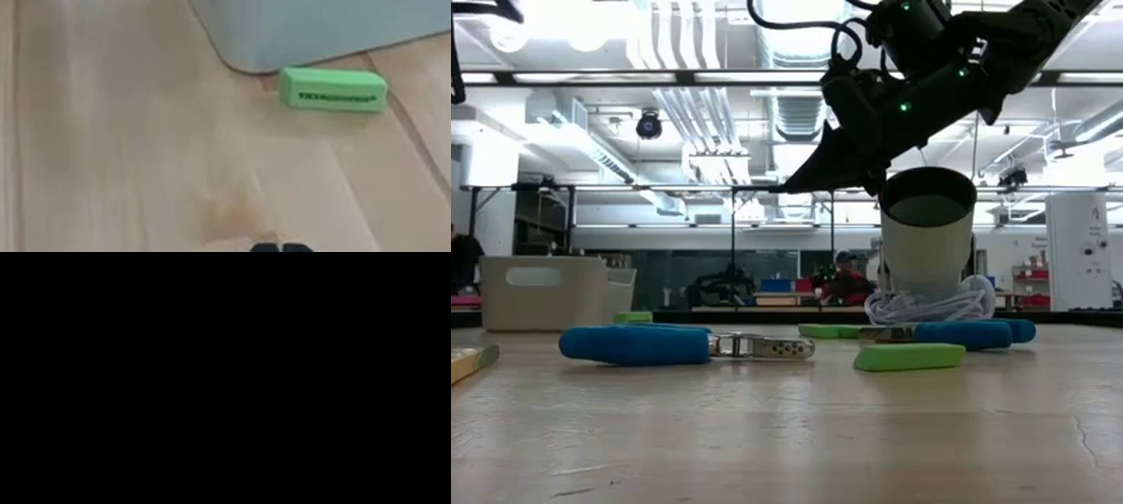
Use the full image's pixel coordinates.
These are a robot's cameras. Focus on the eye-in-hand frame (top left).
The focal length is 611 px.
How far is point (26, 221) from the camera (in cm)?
29.9
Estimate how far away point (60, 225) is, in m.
0.298
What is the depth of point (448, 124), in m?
0.341
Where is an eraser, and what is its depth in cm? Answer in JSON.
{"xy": [334, 88], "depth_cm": 33.7}
